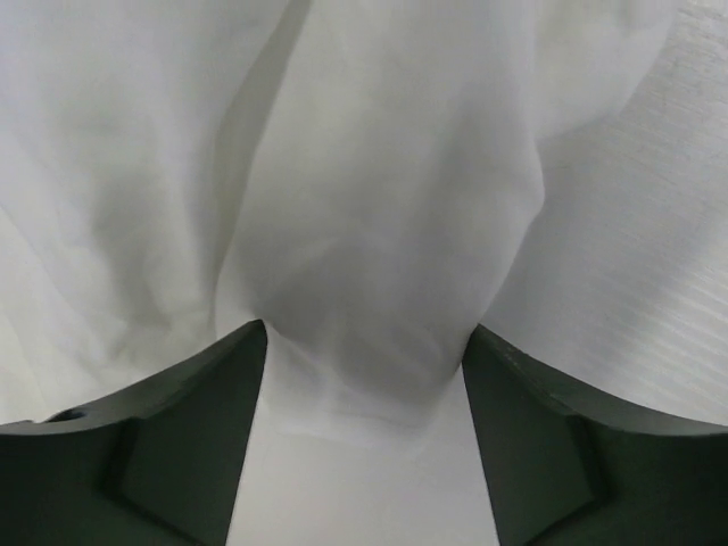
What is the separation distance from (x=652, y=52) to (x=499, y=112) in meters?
0.03

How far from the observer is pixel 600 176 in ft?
0.37

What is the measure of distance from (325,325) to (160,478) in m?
0.07

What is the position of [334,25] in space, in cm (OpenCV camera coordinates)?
(-0.7, -5.5, 9.6)

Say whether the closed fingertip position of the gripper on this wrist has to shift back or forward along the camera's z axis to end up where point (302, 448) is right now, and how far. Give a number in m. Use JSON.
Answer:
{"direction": "forward", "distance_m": 0.065}

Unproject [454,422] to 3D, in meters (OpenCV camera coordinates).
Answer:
(0.033, 0.053, 0.167)

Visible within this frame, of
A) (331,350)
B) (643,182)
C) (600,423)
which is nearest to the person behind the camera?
(600,423)

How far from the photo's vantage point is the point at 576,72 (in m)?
0.10

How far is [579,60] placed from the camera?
97 mm

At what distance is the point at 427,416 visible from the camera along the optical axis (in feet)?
0.53

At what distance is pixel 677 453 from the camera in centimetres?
4.7

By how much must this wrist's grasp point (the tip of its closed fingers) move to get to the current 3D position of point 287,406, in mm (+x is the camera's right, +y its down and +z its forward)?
(-28, 31, 20)

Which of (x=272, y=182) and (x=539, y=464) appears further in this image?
(x=272, y=182)

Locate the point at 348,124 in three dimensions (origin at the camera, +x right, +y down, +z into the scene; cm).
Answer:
(-0.4, -3.7, 10.5)

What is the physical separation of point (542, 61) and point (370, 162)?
0.145 feet

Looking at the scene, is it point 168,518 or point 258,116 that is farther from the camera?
point 258,116

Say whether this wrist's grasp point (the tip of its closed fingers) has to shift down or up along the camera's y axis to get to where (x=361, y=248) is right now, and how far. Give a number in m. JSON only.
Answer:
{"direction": "up", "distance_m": 0.026}

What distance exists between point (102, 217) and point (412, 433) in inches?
4.98

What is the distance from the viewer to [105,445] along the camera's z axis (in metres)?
0.06

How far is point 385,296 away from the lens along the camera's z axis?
132 millimetres

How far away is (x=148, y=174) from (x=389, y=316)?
7.7 centimetres

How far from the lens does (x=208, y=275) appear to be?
0.14 meters

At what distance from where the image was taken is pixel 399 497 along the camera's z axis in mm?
199

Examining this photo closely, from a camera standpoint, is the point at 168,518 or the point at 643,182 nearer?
the point at 168,518

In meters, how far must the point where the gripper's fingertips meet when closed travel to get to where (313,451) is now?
0.09

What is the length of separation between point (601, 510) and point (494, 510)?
2.28 inches

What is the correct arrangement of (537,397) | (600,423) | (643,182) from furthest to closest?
(643,182)
(537,397)
(600,423)
